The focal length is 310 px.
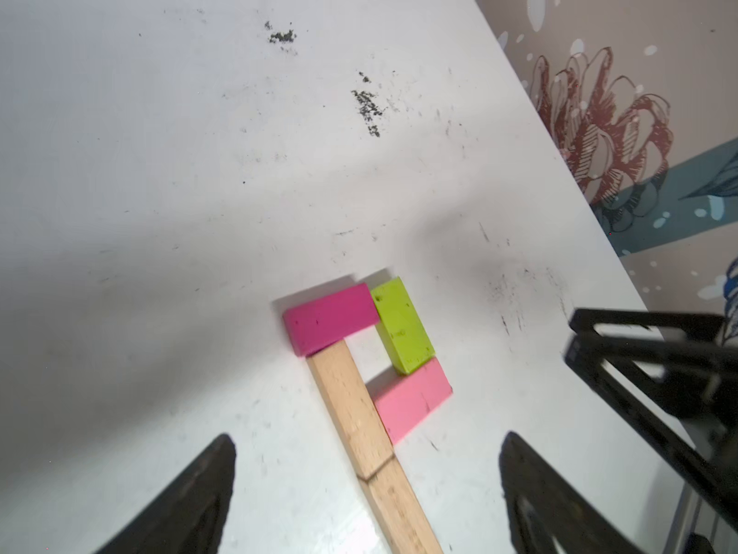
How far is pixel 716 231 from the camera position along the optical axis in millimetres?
378

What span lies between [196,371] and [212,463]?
0.11 meters

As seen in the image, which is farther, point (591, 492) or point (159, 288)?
point (591, 492)

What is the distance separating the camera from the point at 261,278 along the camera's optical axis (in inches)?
8.07

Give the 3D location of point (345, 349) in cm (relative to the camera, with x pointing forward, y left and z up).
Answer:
(20.3, 1.5, -4.4)

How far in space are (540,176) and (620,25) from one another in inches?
7.57

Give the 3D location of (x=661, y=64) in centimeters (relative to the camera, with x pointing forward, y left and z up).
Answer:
(36.2, -34.2, 23.3)

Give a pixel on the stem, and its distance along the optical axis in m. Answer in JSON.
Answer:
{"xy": [352, 408], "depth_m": 0.195}

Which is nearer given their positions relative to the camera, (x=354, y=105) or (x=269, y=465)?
(x=269, y=465)

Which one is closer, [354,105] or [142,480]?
[142,480]

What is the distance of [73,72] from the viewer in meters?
0.19

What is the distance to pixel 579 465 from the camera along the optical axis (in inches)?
11.49

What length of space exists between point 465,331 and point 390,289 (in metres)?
0.09

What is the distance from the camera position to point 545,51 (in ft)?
1.48

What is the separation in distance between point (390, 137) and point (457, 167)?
8.1cm

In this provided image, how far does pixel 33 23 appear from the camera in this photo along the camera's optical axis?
0.18 meters

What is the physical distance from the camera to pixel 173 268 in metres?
0.18

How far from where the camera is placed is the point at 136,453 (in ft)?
0.51
